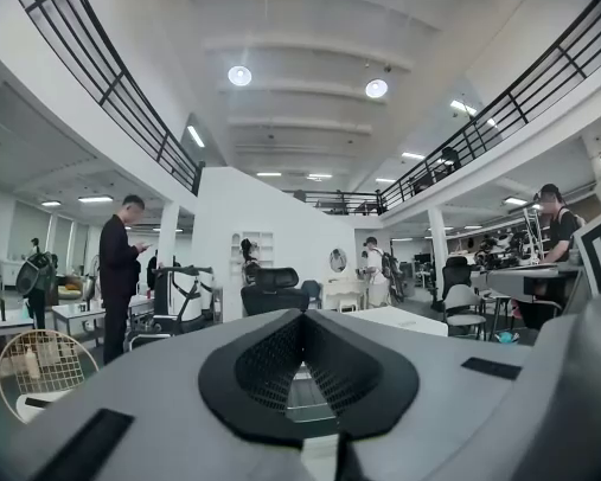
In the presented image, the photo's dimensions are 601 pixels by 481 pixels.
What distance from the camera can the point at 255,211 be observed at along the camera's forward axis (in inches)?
165.02

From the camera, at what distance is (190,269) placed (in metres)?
2.843

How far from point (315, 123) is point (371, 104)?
206.2cm

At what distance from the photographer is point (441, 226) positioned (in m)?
3.601

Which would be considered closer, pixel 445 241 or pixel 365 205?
pixel 445 241

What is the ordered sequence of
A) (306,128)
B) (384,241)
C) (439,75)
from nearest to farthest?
(439,75)
(306,128)
(384,241)

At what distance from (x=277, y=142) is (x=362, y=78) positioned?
387.4 centimetres

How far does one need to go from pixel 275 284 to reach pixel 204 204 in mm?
3854

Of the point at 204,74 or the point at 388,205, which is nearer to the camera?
the point at 204,74

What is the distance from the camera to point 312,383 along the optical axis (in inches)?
19.68

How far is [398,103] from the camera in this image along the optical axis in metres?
4.256

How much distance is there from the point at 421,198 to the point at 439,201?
0.529 metres

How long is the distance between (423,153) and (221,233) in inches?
315.68

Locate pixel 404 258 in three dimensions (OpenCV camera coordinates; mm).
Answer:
(4558, 885, 7223)

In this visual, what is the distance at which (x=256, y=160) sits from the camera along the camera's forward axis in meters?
7.455

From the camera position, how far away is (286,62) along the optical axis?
342.1cm

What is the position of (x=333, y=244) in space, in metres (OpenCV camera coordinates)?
(0.826, 0.111, 4.421)

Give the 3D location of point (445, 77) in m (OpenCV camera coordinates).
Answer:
(3.511, -3.792, 2.495)

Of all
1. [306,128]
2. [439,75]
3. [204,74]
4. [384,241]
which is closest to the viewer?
[439,75]

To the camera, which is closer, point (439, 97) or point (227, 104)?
point (439, 97)

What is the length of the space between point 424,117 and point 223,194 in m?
6.061

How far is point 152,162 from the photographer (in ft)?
7.809

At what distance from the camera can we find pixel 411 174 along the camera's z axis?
5.029 meters
